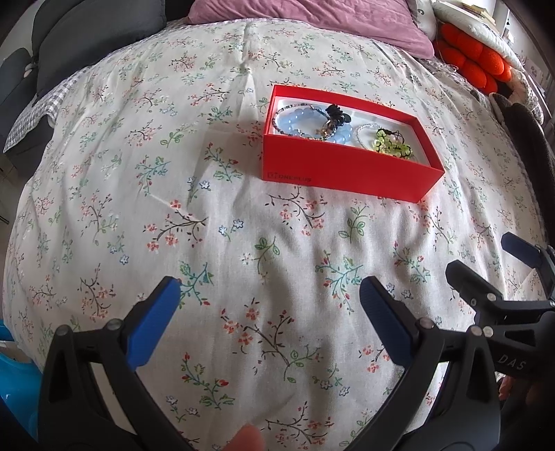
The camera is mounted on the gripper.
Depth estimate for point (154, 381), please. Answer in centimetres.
11.4

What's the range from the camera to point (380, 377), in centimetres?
12.2

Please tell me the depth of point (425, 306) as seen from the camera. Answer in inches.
5.8

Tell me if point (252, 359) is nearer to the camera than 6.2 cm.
No.

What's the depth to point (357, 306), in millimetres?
156

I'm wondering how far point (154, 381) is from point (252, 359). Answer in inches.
3.3

